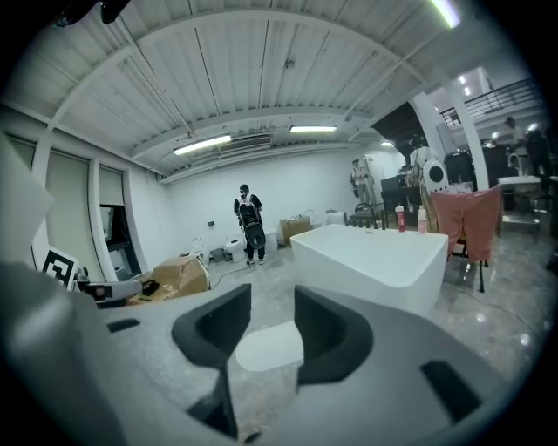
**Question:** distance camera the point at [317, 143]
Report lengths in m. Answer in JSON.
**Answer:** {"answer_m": 3.469}

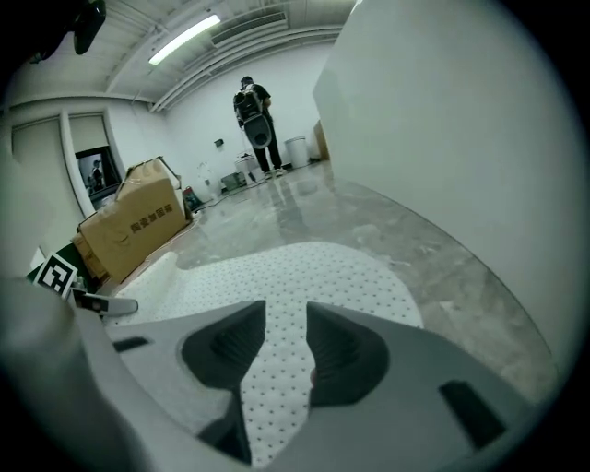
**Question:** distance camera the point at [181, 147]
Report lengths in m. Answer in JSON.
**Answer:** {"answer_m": 2.400}

